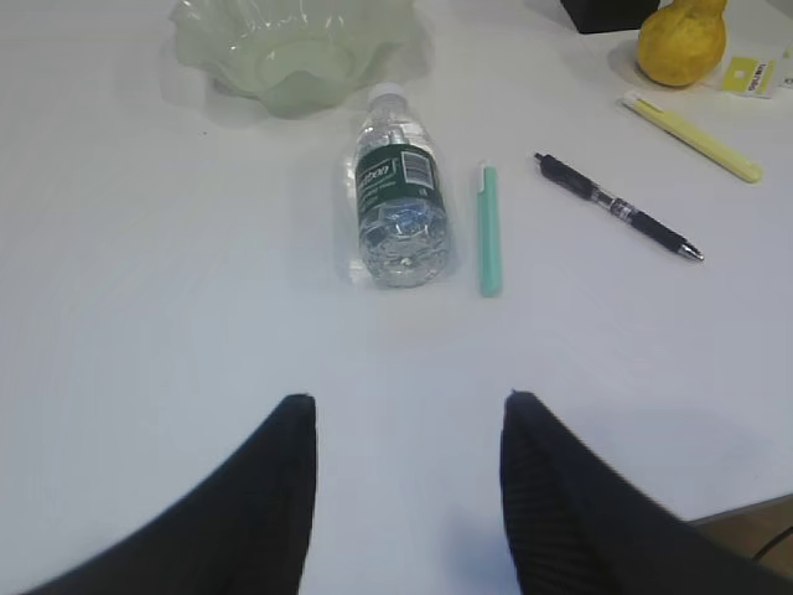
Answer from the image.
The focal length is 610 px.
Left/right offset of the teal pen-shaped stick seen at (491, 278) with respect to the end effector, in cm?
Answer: right by 5.9
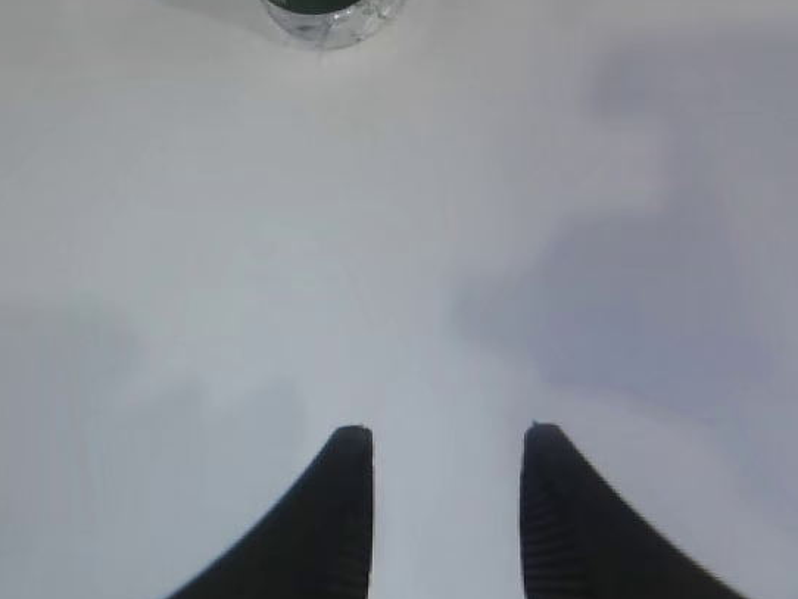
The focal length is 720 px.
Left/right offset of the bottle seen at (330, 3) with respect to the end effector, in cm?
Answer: left by 4.2
